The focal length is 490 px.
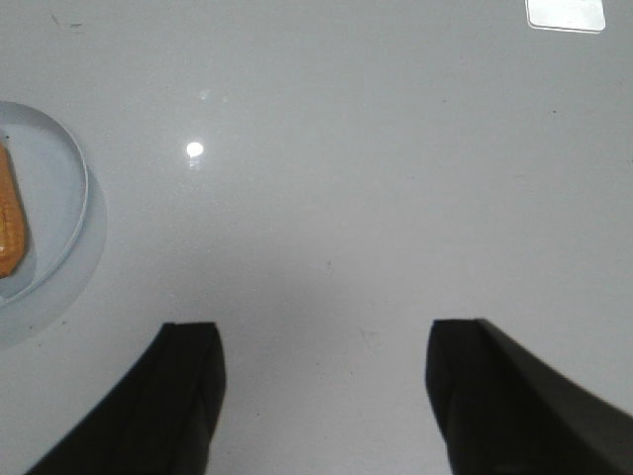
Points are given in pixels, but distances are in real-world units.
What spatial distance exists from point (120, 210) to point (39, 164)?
3.21 inches

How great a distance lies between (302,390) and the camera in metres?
0.348

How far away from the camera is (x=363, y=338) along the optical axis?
1.187 ft

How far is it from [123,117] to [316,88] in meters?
0.171

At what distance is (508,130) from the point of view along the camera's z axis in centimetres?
43.2

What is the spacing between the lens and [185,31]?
46.1 centimetres

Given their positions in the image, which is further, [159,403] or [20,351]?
[20,351]

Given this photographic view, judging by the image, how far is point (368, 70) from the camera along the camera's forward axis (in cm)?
45.0

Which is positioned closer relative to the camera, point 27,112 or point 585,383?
point 585,383

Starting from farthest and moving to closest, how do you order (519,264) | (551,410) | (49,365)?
(519,264), (49,365), (551,410)

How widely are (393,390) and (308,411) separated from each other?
62 mm

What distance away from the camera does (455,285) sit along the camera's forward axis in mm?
379

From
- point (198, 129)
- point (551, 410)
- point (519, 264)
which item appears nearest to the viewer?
point (551, 410)

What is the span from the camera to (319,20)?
47.1 centimetres

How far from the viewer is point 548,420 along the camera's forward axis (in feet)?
0.250

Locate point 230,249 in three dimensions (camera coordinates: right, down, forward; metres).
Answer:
(-0.065, 0.019, 0.383)

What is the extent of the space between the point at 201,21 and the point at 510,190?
0.323m

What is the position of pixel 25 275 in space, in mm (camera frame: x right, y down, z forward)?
(-217, 37, 371)

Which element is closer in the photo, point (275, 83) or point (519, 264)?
point (519, 264)

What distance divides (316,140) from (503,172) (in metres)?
0.162

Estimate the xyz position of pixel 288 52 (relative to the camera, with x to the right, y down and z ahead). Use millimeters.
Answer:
(-23, -161, 455)

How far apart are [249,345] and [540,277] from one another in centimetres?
23.0

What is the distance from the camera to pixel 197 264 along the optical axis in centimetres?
37.8
